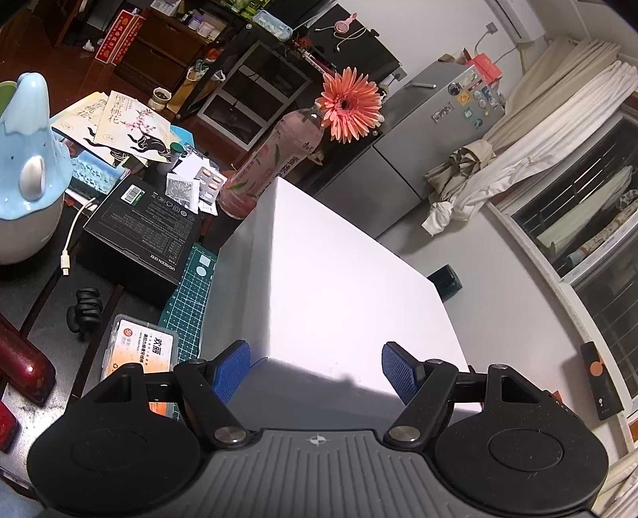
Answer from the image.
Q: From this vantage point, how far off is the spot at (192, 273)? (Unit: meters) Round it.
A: I'd estimate 0.3 m.
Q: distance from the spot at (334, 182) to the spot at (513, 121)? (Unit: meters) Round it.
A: Approximately 1.1 m.
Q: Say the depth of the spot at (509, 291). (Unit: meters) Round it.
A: About 1.1 m from the camera.
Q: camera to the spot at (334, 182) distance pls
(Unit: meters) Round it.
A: 1.7 m or so.
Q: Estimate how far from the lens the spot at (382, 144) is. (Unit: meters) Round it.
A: Roughly 1.5 m from the viewpoint.
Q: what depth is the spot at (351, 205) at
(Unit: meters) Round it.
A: Close to 1.8 m.
